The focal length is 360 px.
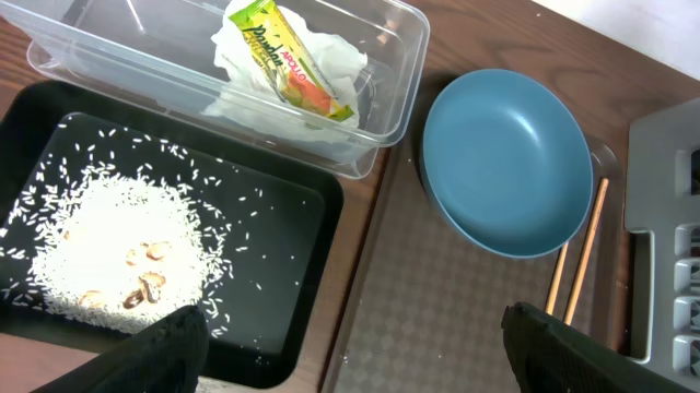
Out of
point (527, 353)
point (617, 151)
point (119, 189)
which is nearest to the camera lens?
point (527, 353)

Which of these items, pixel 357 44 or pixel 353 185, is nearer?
pixel 353 185

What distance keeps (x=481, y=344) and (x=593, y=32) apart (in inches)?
18.21

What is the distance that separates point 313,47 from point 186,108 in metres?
0.133

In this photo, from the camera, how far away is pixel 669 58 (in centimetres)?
51.6

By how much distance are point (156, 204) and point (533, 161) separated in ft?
1.338

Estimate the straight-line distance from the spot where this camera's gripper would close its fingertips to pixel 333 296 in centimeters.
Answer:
25.5

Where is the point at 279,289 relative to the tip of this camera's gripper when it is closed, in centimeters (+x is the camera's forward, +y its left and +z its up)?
(23.5, 6.7, -5.3)

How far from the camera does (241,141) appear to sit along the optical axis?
13.02 inches

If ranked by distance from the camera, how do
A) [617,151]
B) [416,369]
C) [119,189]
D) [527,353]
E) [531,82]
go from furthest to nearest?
[617,151] → [531,82] → [416,369] → [119,189] → [527,353]

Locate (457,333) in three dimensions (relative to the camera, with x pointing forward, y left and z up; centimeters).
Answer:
(36.3, -10.8, -14.0)

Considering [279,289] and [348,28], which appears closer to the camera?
[279,289]

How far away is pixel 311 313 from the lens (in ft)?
1.050

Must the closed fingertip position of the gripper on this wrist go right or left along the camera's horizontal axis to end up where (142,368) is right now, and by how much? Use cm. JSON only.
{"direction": "left", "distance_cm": 4.1}

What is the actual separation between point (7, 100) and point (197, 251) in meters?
0.209

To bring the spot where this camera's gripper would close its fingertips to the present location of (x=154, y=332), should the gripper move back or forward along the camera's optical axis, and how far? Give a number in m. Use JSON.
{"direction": "back", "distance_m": 0.019}

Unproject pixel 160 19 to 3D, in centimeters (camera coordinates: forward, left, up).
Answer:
(35.5, 19.4, 18.0)

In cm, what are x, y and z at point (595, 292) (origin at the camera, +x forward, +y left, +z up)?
(41.2, -28.4, -11.2)

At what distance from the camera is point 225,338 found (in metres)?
0.310

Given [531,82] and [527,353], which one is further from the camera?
[531,82]

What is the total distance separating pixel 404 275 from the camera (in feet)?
1.187

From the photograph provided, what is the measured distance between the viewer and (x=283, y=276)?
333 millimetres

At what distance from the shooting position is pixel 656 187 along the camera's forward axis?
0.424m

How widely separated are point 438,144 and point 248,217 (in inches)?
8.48

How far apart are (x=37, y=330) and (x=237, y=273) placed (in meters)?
0.152

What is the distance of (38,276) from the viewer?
0.936ft

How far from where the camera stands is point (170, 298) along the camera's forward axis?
304mm
